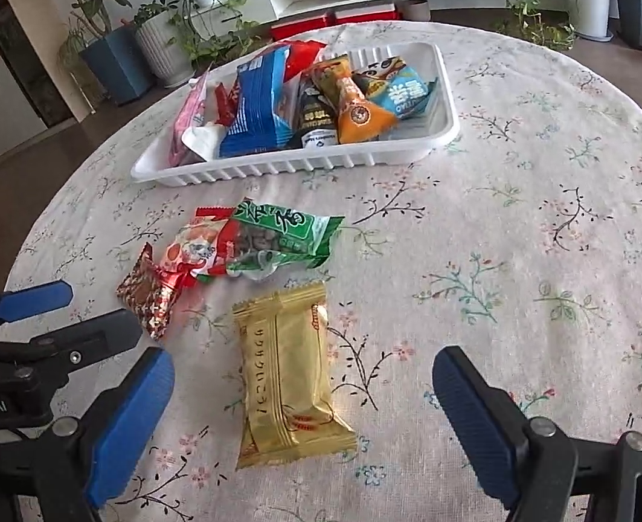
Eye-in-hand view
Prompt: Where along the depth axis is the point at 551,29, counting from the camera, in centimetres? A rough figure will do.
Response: 124 cm

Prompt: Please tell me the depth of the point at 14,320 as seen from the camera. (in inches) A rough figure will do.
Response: 7 in

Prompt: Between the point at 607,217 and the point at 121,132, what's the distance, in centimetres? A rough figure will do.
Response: 59 cm

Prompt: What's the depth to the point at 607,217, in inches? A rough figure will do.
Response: 7 in

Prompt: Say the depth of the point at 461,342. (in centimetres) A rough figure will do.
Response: 16 cm

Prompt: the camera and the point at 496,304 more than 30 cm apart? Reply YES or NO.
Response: NO

